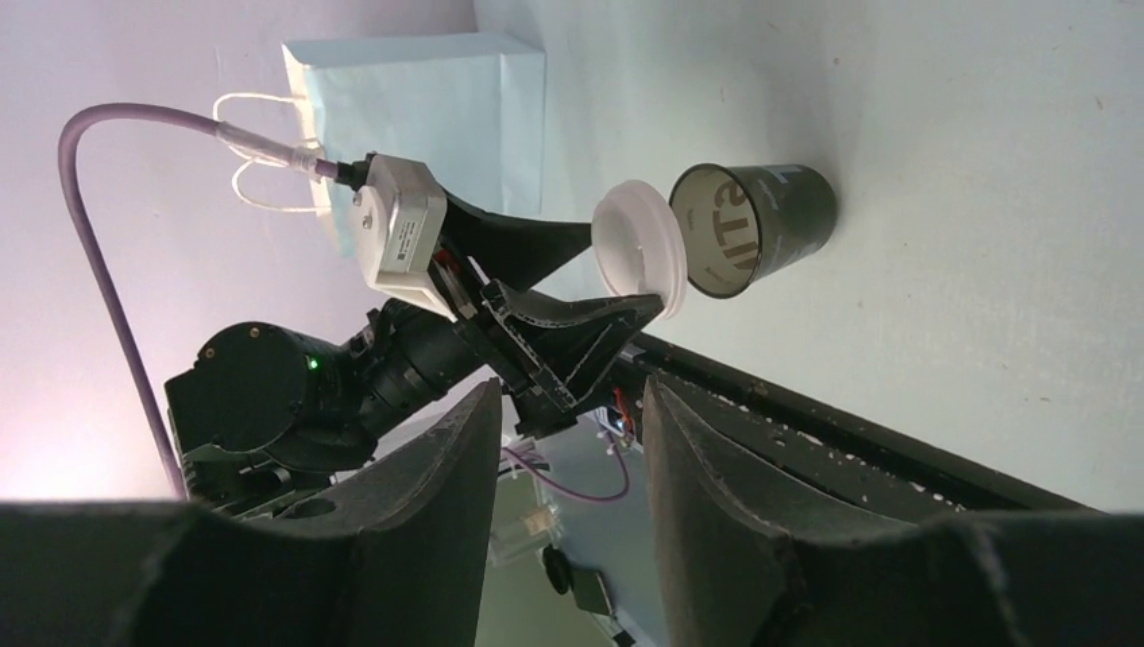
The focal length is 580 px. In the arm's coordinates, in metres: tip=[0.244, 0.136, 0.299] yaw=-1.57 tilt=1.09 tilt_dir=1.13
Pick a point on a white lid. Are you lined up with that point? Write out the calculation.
White lid: pixel (637, 239)
Where the gripper would land if lowered straight down: (1092, 214)
Offset right in the image ≈ -0.157 m
Offset up in the image ≈ -0.036 m
Image right, in the arm's axes = (cos(yaw), sin(yaw)) = (cos(-1.57), sin(-1.57)) = (0.001, -1.000)
Image up, in the arm's axes = (-sin(yaw), cos(yaw)) = (1.000, 0.001)
Move = offset right × image right + offset up × image up = -0.157 × (0.001, -1.000) + (-0.036) × (1.000, 0.001) = (-0.036, 0.157) m
New position = tip + move = (0.244, 0.136) + (-0.036, 0.157) = (0.208, 0.293) m
Distance to move = √((-0.036)² + 0.157²) = 0.161 m
Lined up (within 0.02 m)? 0.161 ≥ 0.02, so no
